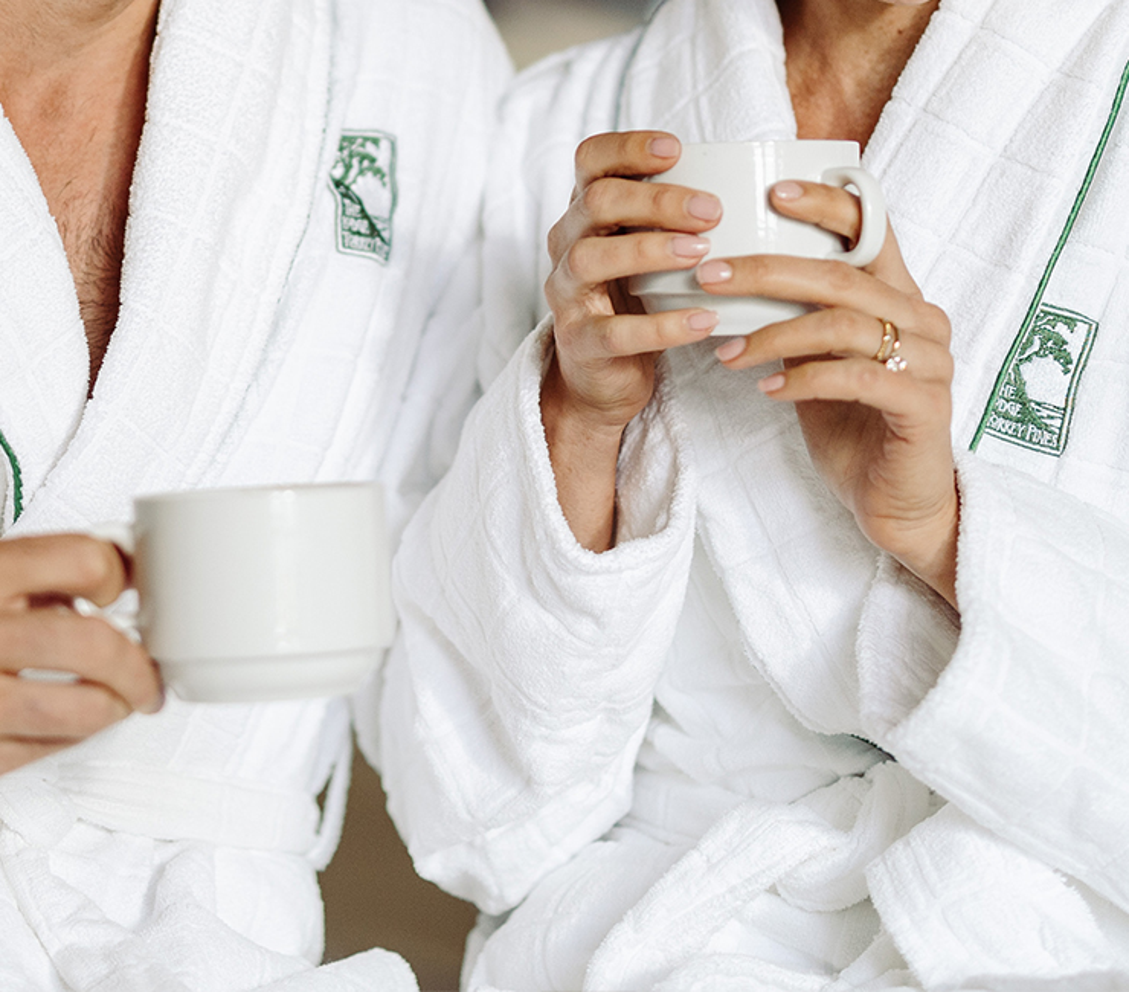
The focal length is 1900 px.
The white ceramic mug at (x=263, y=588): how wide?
Approx. 3.3in

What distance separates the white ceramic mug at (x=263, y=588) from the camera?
Approx. 25.2in

